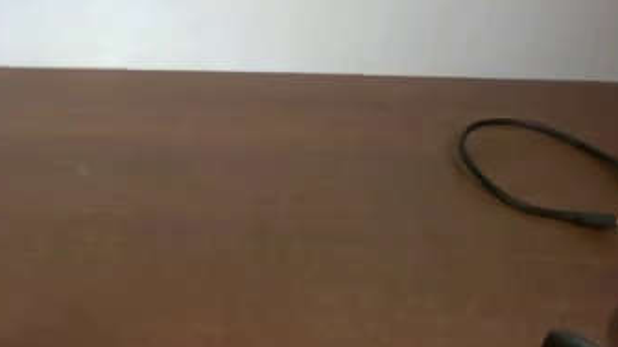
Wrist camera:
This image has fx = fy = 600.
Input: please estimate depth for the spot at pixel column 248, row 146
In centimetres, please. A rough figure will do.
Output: 49 centimetres
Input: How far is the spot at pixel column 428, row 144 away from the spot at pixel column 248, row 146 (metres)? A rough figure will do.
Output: 0.15 metres
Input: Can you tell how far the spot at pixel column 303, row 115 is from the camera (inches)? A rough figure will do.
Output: 22 inches
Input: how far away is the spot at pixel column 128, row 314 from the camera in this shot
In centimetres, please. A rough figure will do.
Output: 33 centimetres
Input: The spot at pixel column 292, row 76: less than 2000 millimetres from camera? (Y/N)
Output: Y
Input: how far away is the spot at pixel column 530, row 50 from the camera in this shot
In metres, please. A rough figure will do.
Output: 0.63 metres
